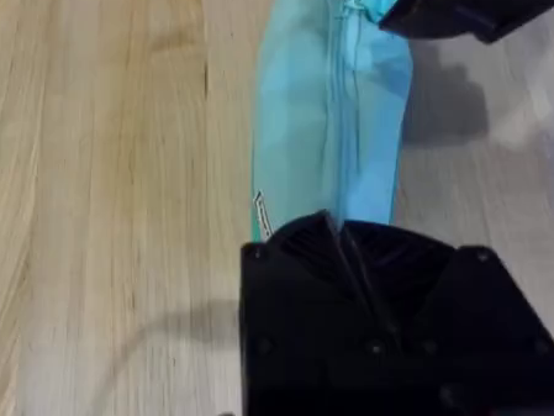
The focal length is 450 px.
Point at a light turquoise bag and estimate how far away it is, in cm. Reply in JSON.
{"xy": [336, 63], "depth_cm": 25.4}
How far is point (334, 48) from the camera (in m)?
0.258
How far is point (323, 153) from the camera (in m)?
0.236
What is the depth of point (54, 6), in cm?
40.9
